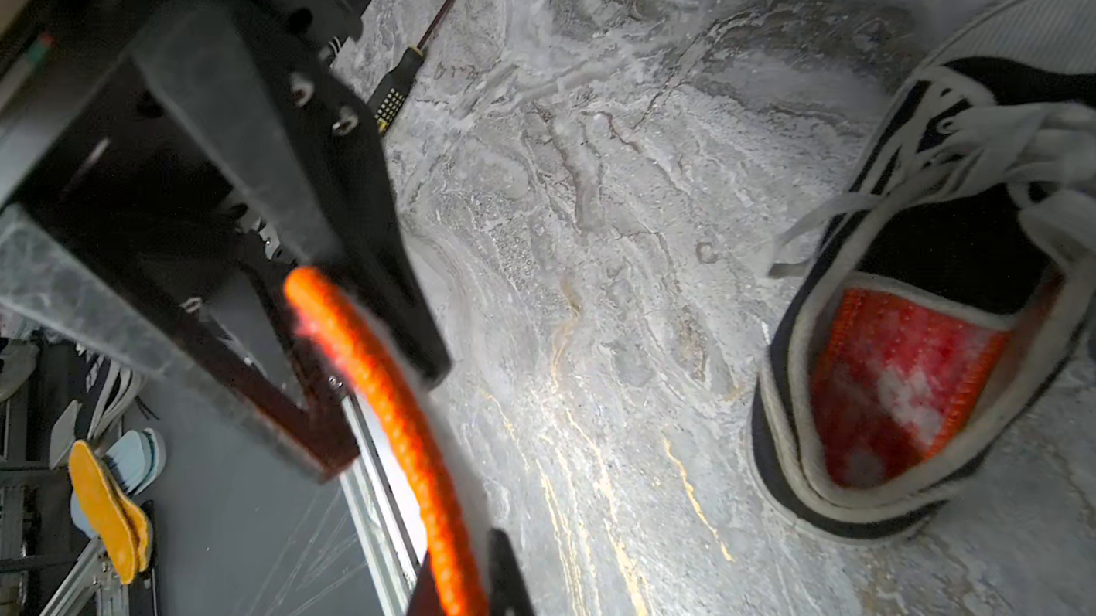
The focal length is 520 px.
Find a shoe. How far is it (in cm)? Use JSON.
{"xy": [889, 417], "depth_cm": 21.7}
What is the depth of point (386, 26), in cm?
55.1
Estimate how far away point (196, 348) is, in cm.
11.5
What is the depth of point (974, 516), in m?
0.217
